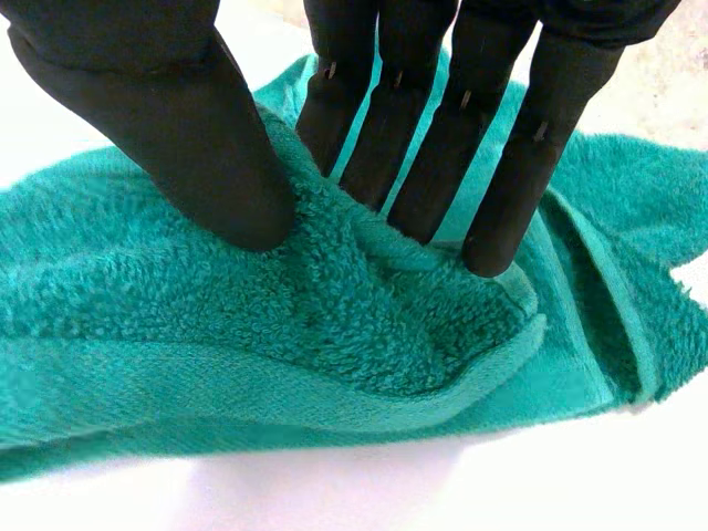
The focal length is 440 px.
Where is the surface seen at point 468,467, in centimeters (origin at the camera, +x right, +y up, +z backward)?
(3.9, -6.7, -14.2)

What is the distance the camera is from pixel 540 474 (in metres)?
0.14

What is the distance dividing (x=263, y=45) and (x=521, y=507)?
476 millimetres

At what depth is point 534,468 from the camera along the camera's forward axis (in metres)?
0.15

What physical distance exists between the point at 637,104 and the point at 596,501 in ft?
1.55

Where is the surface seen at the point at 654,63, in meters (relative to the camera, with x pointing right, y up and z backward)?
(0.314, 0.205, -0.445)

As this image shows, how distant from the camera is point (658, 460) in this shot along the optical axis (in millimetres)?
160

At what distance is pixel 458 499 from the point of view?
13.4 centimetres

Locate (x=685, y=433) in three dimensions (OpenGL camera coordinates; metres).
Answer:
(0.134, -0.069, -0.173)

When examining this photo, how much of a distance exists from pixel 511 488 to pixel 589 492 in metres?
0.03

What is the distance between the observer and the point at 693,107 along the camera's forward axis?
0.45 meters

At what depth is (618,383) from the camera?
0.16 meters

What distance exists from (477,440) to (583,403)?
1.71 inches

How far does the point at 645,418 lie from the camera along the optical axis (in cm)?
17.4

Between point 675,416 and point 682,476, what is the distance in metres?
0.03

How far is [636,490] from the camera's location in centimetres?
14.8

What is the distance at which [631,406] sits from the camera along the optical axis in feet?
0.58

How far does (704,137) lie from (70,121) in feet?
1.90
